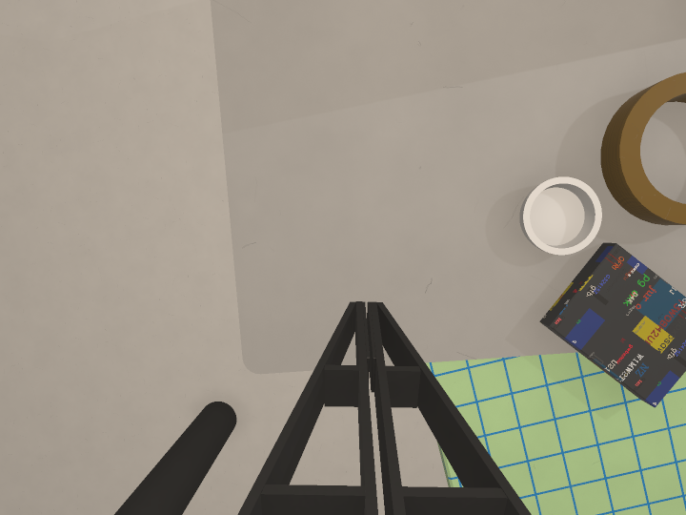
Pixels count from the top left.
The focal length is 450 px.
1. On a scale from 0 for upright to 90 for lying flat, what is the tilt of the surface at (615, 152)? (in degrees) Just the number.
1
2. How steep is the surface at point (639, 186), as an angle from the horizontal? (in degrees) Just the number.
0
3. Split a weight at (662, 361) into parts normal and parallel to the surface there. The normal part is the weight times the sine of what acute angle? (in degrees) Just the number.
90
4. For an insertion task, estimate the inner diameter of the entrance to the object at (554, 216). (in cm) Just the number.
4.6
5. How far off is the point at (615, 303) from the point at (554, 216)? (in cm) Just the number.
7.4
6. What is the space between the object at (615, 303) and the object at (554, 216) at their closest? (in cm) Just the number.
1.3
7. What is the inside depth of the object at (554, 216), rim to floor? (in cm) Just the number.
1.1
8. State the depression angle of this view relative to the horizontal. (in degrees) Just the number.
86
